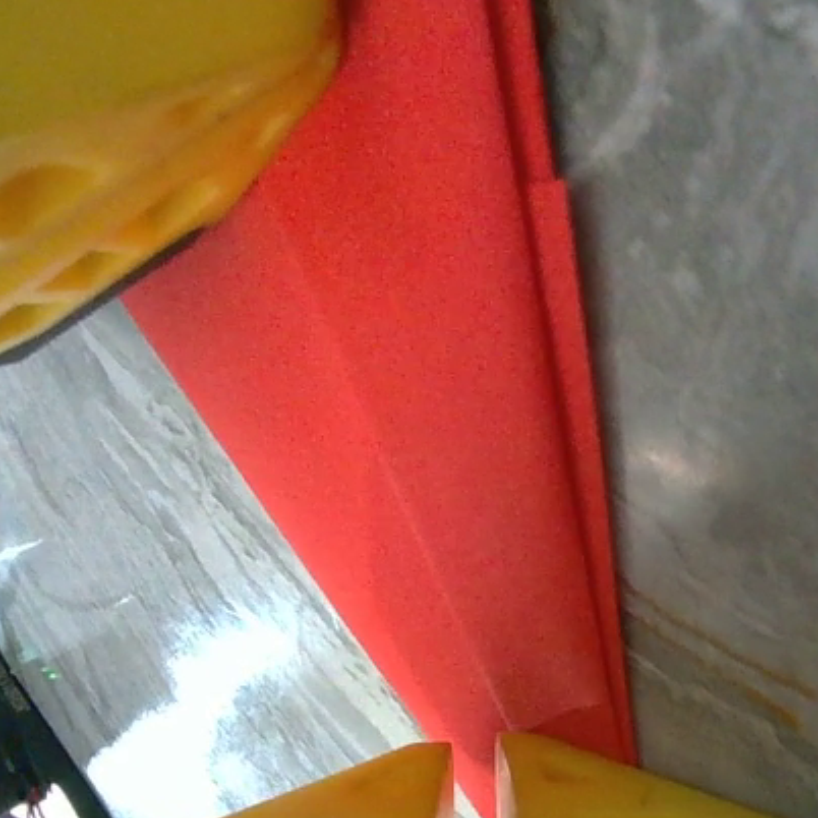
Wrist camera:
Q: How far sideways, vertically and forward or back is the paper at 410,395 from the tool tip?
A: 0.8 centimeters to the left, 4.4 centimeters up and 1.0 centimeters forward in the hand's frame.
